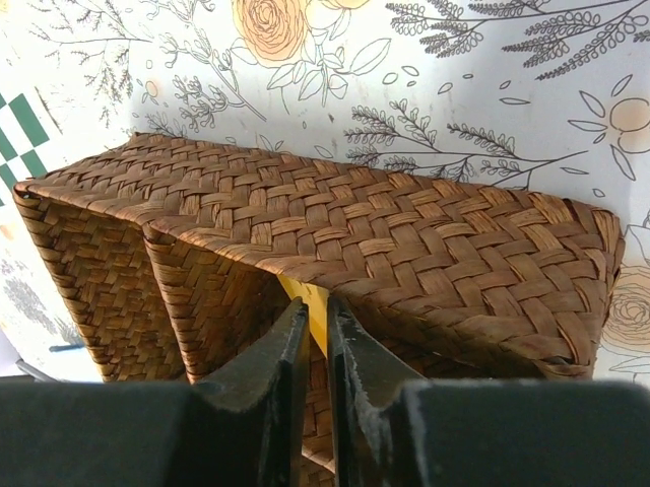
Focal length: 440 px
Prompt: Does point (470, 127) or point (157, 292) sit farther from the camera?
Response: point (157, 292)

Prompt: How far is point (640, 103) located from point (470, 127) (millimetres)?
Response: 50

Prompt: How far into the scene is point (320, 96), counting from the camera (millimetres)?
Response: 185

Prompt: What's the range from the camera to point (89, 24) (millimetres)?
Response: 242

